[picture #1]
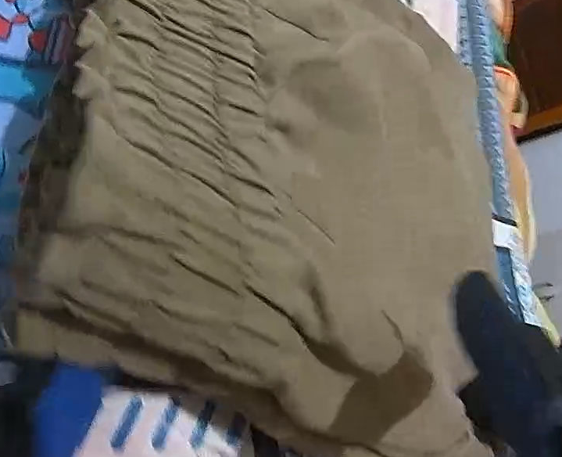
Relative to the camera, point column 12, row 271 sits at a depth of 0.103 m.
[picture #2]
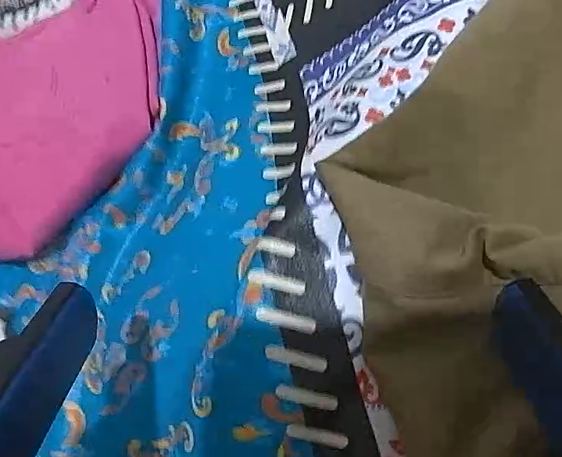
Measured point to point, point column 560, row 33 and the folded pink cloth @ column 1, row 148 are 0.269 m apart.
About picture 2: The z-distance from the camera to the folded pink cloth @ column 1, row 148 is 0.238 m.
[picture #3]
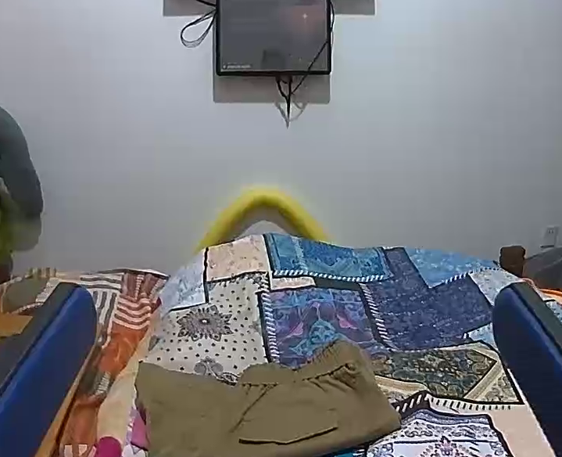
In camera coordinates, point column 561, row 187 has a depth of 1.891 m.
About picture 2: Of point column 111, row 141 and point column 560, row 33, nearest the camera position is point column 560, row 33.
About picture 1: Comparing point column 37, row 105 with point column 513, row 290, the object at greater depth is point column 513, row 290.
